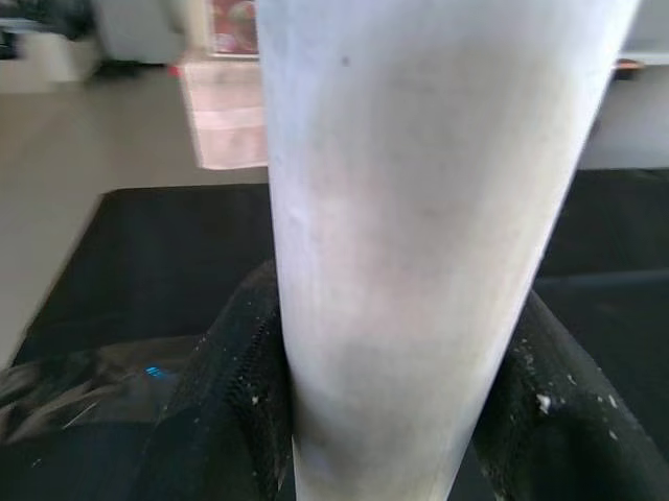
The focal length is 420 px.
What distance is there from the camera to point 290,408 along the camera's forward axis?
0.230ft

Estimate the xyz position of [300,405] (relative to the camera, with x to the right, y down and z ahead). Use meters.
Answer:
(-0.006, 0.026, 0.068)

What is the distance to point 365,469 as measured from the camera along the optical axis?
0.067 m

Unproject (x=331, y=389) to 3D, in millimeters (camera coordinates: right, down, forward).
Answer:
(0, 21, 61)

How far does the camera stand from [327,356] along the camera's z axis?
0.059 meters

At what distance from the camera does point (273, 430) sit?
0.213 feet

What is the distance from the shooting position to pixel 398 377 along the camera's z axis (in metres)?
0.056

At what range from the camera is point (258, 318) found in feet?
0.215

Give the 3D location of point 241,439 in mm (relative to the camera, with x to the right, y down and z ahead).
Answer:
(-13, 27, 58)

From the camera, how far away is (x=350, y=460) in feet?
0.219

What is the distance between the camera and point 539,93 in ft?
0.159

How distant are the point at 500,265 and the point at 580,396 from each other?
0.072 ft

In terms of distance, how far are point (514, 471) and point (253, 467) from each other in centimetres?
3.8

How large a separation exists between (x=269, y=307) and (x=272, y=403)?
0.015 metres

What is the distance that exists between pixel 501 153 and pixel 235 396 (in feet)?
0.153

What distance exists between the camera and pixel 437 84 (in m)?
0.047

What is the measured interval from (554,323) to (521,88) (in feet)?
0.123
